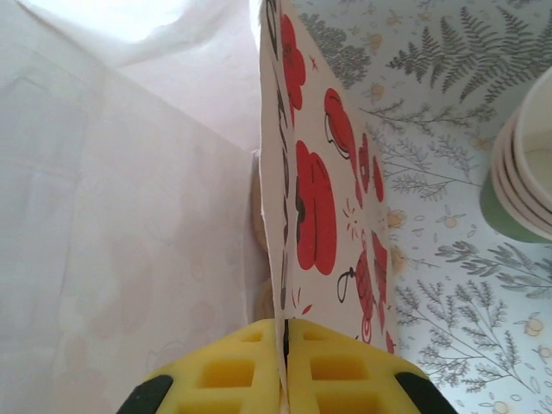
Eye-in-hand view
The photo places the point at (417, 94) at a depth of 32.9 centimeters.
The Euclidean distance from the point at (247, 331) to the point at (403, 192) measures 26.9 centimeters.
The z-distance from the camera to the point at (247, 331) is 8.2 centimeters.
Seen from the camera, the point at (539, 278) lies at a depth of 26.7 centimeters.
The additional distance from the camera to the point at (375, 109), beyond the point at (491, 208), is 8.5 centimeters.
